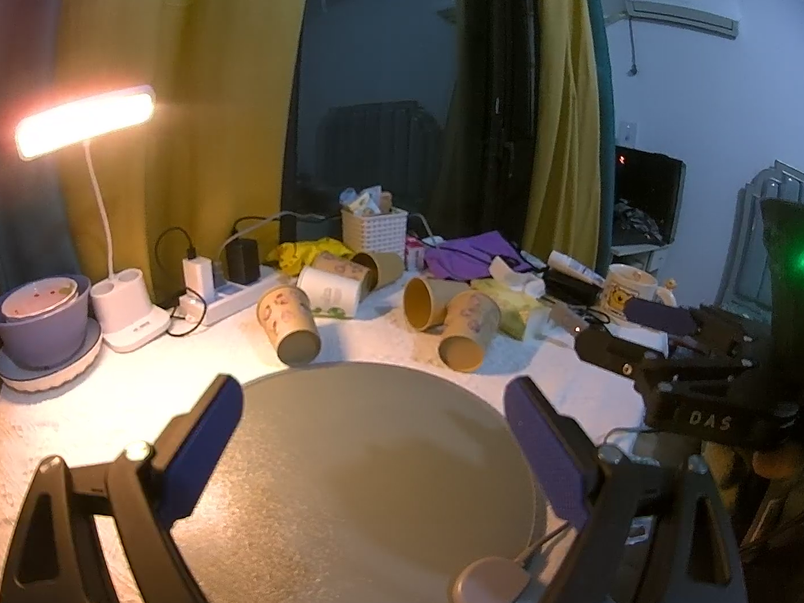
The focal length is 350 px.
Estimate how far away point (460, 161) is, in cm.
123.1
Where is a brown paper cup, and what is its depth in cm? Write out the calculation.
Position in the image: (387, 268)
Endpoints: (372, 252), (393, 282)
Span in pixels = sqrt((393 - 372)**2 + (282 - 252)**2) = 37 px
Actual span ~ 6.4 cm
Depth = focal length * actual span / span in pixels = 350 * 6.4 / 37 = 60.5 cm
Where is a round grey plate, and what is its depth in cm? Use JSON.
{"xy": [358, 484], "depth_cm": 24.3}
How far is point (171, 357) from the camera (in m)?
0.386
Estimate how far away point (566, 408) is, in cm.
32.1
